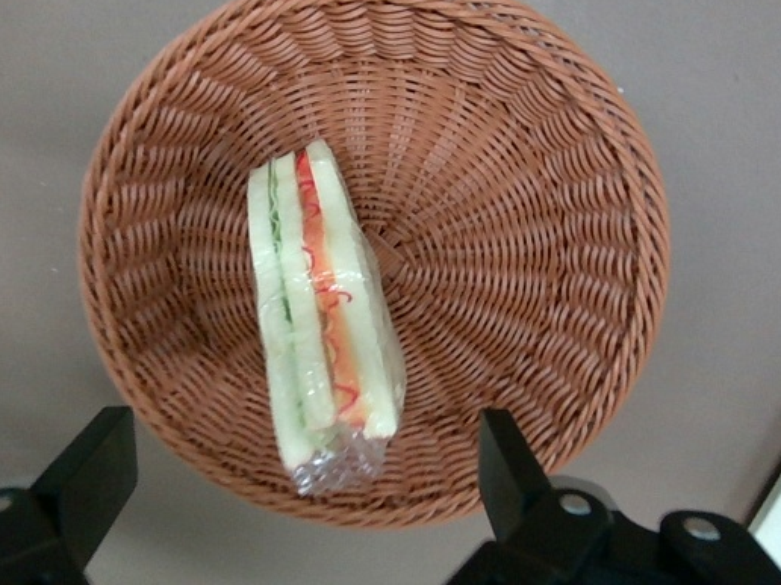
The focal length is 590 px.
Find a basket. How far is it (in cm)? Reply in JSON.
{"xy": [518, 236], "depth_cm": 32.1}
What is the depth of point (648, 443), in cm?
37.1
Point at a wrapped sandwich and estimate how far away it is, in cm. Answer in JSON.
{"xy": [321, 327], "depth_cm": 25.0}
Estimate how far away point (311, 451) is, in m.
0.232
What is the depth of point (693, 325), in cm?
35.0
